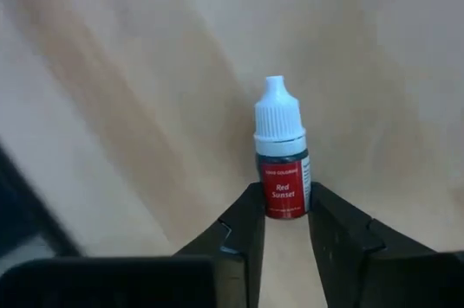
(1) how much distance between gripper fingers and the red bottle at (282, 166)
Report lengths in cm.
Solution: Approx. 2.4 cm
